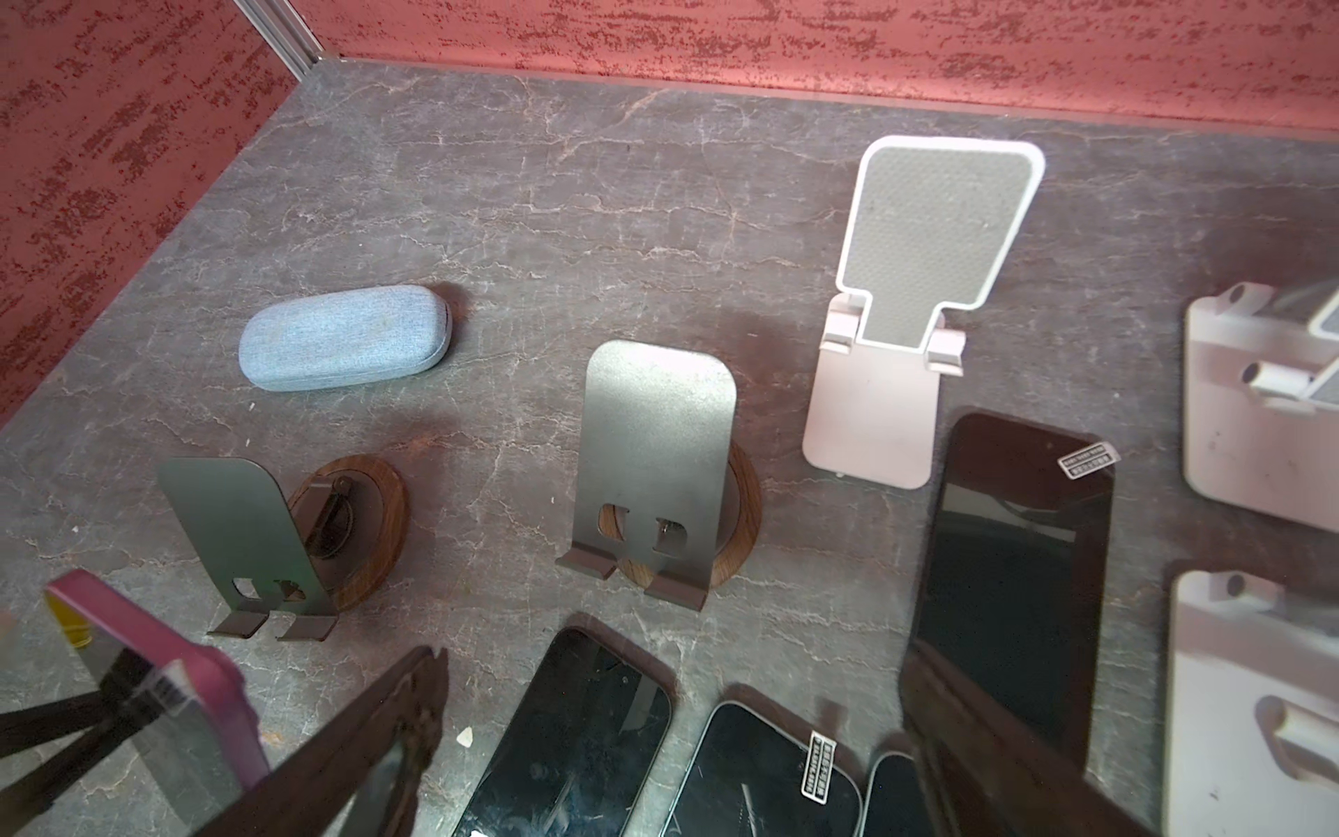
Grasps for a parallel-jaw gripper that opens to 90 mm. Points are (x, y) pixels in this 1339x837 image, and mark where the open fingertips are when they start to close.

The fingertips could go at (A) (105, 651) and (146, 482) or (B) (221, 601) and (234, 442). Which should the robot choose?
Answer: B

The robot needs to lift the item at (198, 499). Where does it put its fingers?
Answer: [[176, 605], [260, 438]]

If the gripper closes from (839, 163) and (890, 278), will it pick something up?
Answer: Yes

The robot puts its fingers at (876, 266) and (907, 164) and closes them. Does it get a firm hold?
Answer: Yes

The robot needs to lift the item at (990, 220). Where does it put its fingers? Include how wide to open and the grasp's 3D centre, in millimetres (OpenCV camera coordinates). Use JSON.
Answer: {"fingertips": [[824, 216], [1040, 217]], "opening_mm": 87, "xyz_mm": [117, -78, 208]}

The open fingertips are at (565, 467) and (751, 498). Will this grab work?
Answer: Yes

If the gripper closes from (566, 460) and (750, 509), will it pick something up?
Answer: Yes

